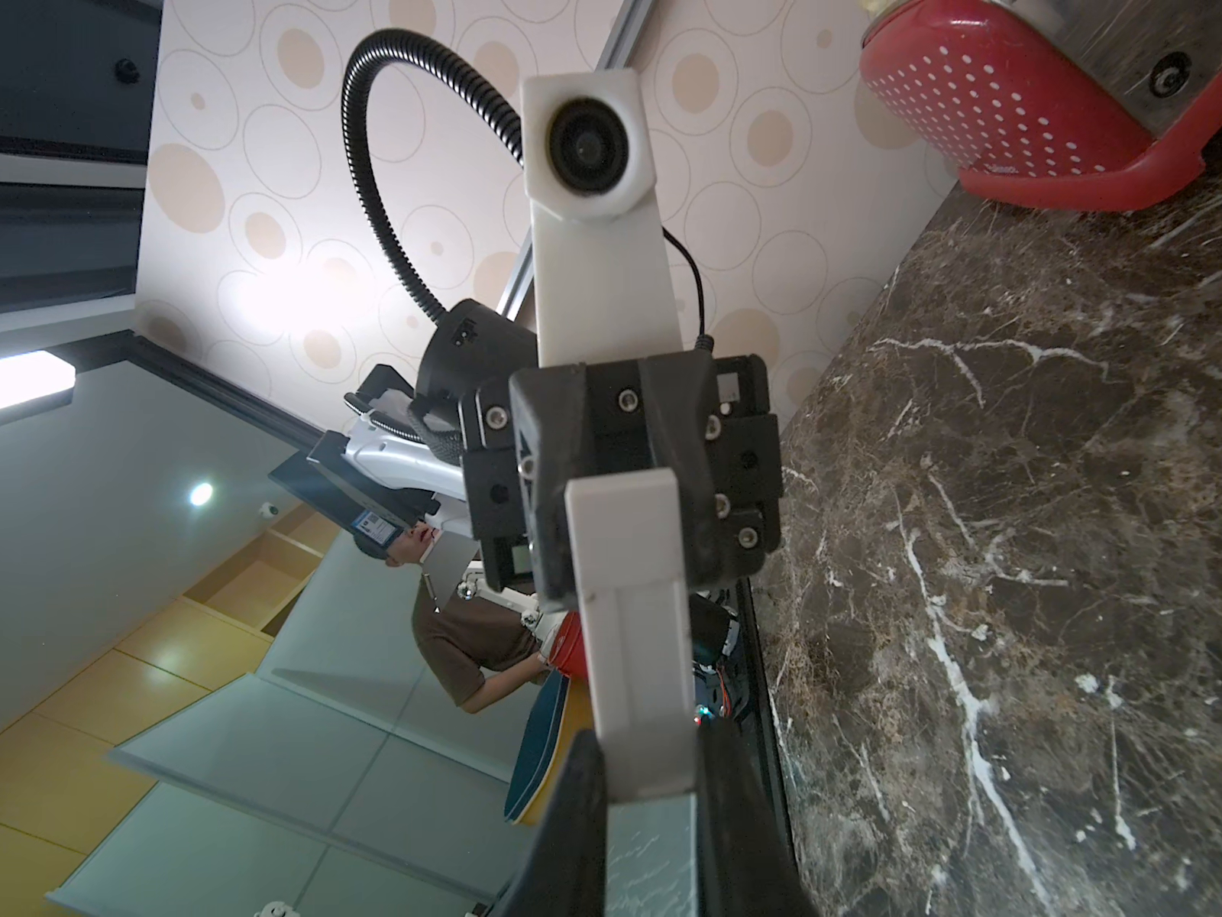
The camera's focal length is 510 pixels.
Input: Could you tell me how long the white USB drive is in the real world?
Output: around 0.055 metres
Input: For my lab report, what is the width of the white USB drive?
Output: around 0.018 metres
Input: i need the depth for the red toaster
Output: around 0.308 metres
